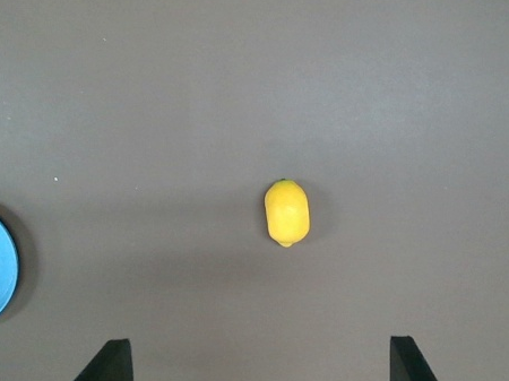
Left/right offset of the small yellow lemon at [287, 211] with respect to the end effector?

For the small yellow lemon at [287, 211]: 1.2 centimetres to the right.

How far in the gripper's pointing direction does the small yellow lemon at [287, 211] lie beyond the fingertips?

Still 40.7 centimetres.

